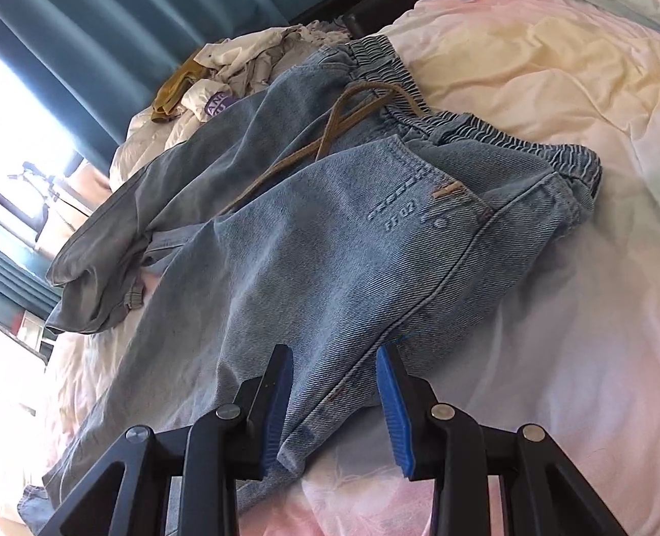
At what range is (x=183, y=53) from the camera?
3.285 ft

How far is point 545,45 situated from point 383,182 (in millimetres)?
303

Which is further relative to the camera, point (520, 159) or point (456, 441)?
point (520, 159)

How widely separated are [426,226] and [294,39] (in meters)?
1.014

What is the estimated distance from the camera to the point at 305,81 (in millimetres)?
304

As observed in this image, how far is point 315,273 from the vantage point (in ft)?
0.658

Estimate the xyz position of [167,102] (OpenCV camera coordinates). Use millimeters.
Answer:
(-525, -536, 806)

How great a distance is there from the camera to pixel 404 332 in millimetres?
151

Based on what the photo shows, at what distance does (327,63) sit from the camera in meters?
0.301

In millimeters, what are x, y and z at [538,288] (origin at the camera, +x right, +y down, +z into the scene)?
(130, 12, 163)

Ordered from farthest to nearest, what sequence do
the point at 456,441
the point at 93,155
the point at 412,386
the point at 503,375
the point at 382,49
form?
the point at 93,155 > the point at 382,49 > the point at 503,375 > the point at 412,386 > the point at 456,441

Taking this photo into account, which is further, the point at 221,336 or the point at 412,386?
the point at 221,336

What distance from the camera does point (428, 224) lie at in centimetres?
15.2

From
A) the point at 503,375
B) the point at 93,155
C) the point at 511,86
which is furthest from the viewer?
the point at 93,155

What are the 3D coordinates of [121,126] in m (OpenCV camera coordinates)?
(-0.918, -0.626, 1.042)

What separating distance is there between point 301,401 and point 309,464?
52 mm

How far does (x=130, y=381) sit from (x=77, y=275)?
0.726 feet

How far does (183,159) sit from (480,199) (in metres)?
0.400

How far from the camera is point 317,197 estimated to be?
0.213m

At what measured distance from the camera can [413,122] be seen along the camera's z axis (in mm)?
250

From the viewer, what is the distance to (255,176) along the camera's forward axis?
0.329 m

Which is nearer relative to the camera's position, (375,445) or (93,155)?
(375,445)

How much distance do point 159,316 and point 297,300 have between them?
0.550 ft
